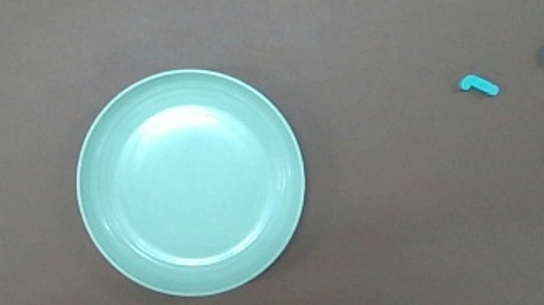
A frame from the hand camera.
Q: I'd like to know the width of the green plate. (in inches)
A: Approx. 7.7 in
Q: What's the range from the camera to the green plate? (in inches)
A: Approx. 22.7 in
